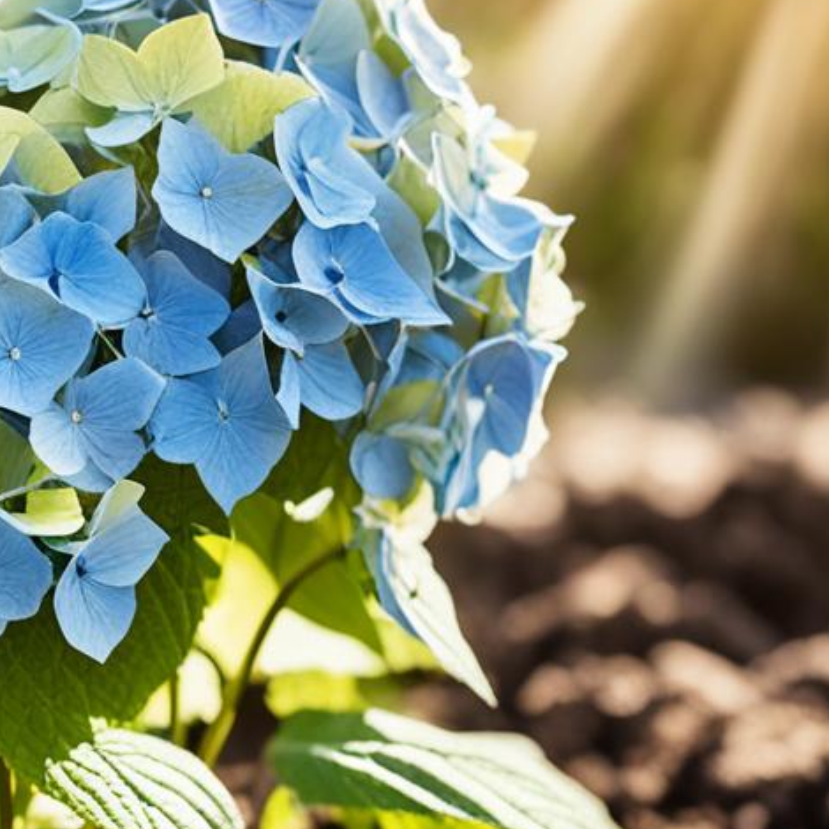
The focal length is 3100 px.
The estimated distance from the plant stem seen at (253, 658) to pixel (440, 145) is 9.4 centimetres.
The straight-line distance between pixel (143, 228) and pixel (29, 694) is 7.4 centimetres.
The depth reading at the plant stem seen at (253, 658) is 52.6 centimetres.
